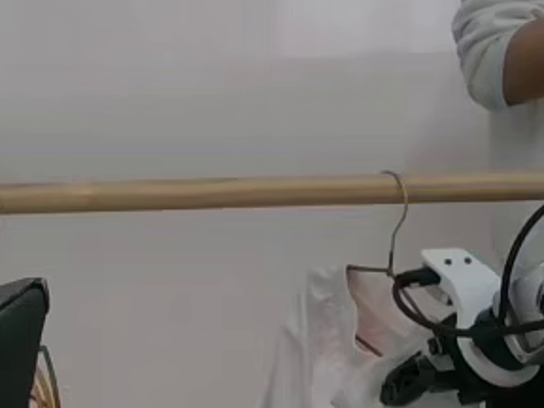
[INFO] closest to lens, pixel (442, 369) or pixel (61, 199): Pixel (442, 369).
[INFO] closest to lens, pixel (410, 189) or pixel (4, 395): Pixel (4, 395).
[INFO] closest to lens, pixel (473, 34) or pixel (518, 373): Pixel (518, 373).
[INFO] Euclidean distance pixel (442, 369) to pixel (473, 34): 55.4 cm.
